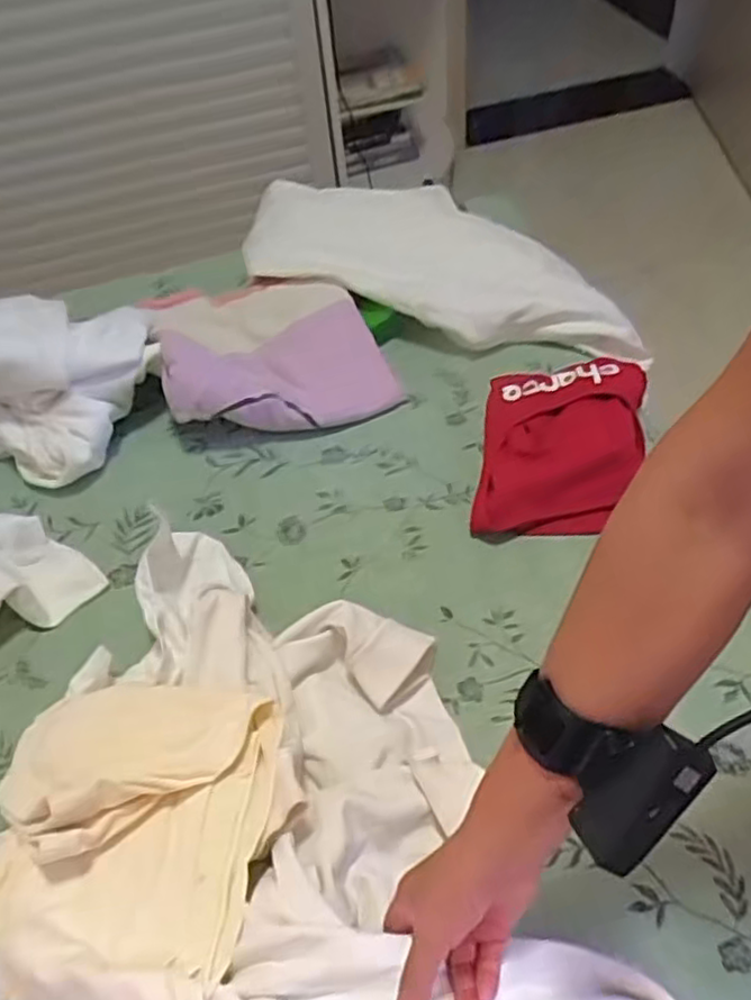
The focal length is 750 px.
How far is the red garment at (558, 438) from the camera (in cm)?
83.9
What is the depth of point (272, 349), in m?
0.939
